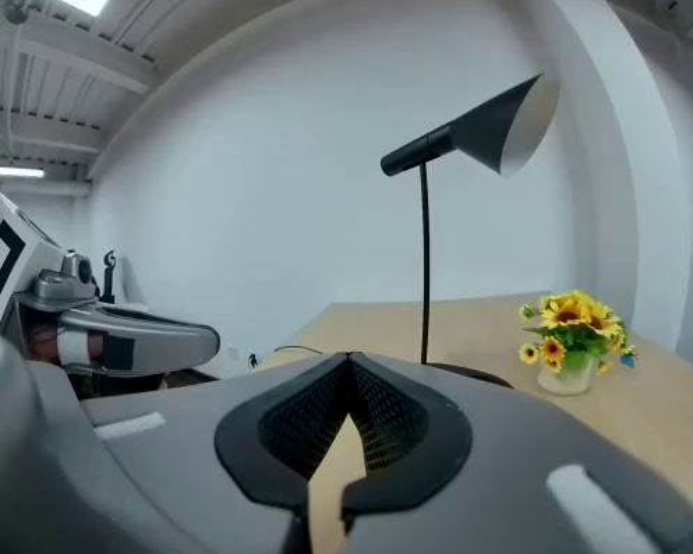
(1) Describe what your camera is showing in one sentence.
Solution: A gripper with black fingertips points toward a pale tabletop holding a black desk lamp and a white pot of yellow and orange flowers, with white walls behind and part of a grey and white machine at the left.
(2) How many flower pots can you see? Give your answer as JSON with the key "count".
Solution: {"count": 1}
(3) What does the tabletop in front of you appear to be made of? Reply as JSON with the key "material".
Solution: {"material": "wood"}
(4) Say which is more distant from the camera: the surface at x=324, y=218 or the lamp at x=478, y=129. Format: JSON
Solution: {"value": "surface at x=324, y=218"}
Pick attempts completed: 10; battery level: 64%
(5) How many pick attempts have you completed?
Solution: I have completed 10 pick attempts.
